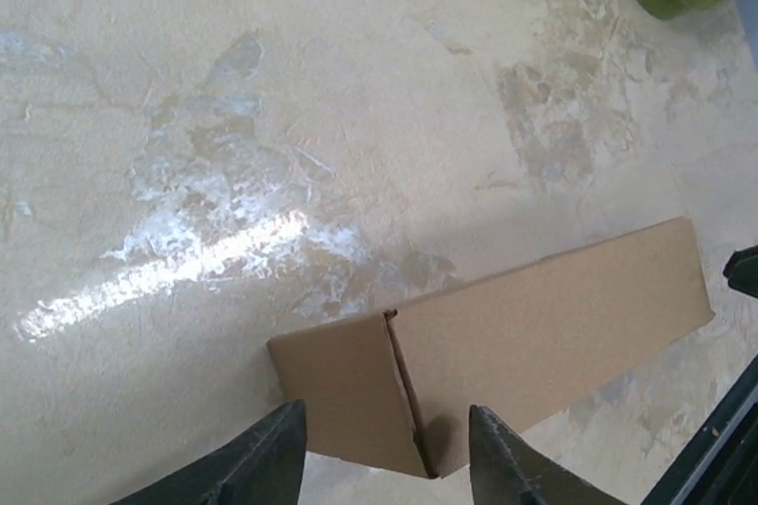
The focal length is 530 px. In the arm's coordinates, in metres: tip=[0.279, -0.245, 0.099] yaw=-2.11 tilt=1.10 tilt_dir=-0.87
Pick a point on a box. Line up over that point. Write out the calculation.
Box: at (542, 323)
Going straight down, the gripper lands at: (363, 414)
Error right in the image ≈ 0.059 m
Error up in the image ≈ 0.030 m
Image right, in the arm's axes = (cos(yaw), sin(yaw)) = (cos(-2.11), sin(-2.11)) = (-0.513, -0.858)
Image up, in the arm's axes = (-sin(yaw), cos(yaw)) = (0.858, -0.513)
Move = error right · image right + error up · image up = 0.059 · (-0.513, -0.858) + 0.030 · (0.858, -0.513) = (-0.005, -0.066) m
Target = tip + move = (0.279, -0.245) + (-0.005, -0.066) = (0.274, -0.311) m
Length of the move = √((-0.005)² + (-0.066)²) = 0.066 m
Already lined up (within 0.02 m)? 0.066 ≥ 0.02, so no
